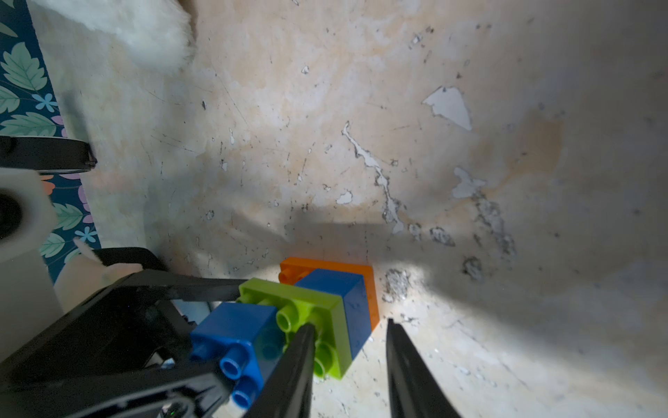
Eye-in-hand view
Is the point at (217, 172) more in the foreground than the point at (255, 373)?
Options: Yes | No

No

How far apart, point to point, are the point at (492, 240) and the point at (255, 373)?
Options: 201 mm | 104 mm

104 mm

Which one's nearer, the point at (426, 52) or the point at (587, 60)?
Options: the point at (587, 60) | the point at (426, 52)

the point at (587, 60)

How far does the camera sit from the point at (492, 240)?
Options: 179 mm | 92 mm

92 mm

